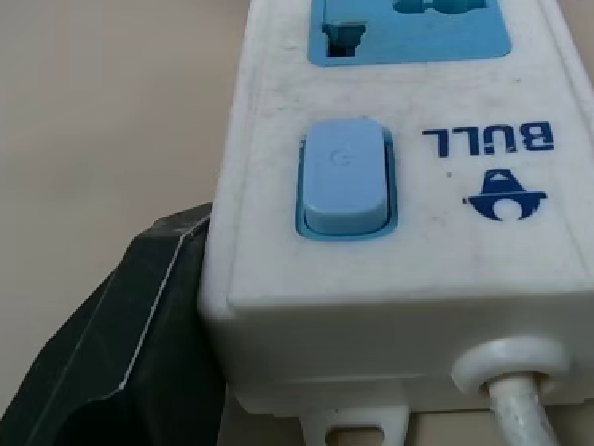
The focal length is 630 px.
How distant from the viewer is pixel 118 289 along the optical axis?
0.069 metres

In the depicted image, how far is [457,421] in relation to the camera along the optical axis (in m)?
0.094

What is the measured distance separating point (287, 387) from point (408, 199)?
0.028 metres

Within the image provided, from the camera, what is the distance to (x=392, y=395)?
0.272 ft

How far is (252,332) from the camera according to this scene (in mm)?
74

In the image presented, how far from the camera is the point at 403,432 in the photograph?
3.42 inches

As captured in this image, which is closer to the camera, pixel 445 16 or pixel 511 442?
pixel 511 442

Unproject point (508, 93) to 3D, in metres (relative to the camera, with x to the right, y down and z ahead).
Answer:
(0.030, -0.018, 0.086)

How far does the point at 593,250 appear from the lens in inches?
2.72

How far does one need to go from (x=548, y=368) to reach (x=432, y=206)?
0.077ft

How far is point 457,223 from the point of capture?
75 mm

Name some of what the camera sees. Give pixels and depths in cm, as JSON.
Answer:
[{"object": "power strip", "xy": [414, 23], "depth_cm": 9.9}]

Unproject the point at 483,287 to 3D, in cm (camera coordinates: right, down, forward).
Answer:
(2.1, 0.7, 6.9)

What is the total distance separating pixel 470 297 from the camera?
0.069m

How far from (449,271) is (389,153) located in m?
0.019

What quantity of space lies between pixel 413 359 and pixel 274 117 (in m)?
0.037
